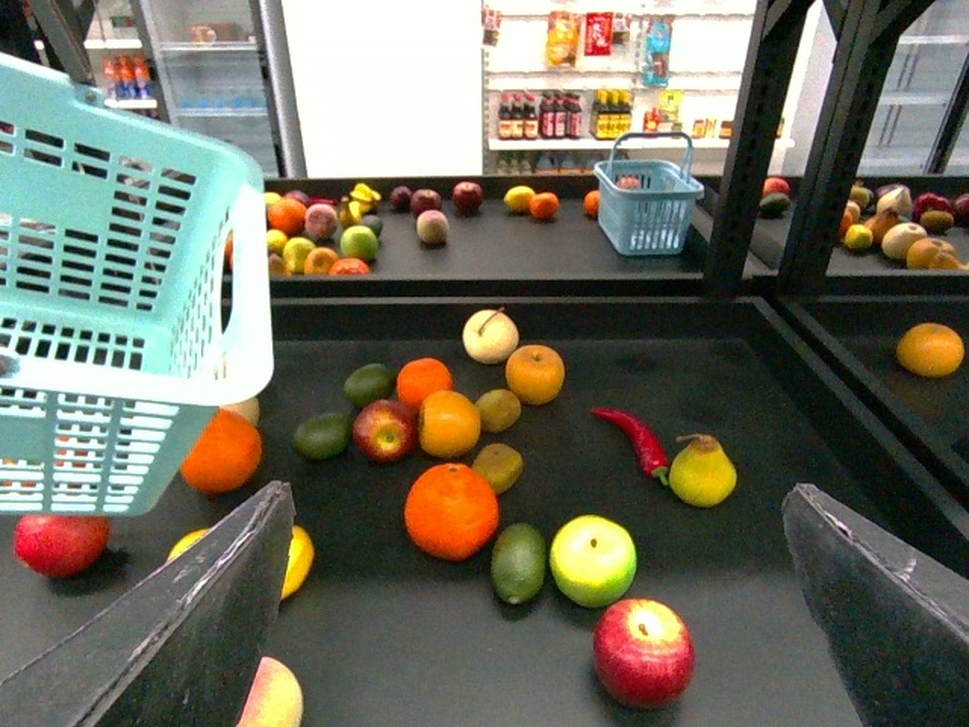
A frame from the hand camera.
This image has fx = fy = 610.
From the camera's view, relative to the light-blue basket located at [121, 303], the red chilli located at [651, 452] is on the right.
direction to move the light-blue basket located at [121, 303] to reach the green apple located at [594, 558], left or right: right
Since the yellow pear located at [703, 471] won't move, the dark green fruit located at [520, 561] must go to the right in the image to meet it.
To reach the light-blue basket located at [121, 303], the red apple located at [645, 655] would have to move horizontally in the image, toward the left.
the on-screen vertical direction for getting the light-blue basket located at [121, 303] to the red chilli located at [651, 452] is down
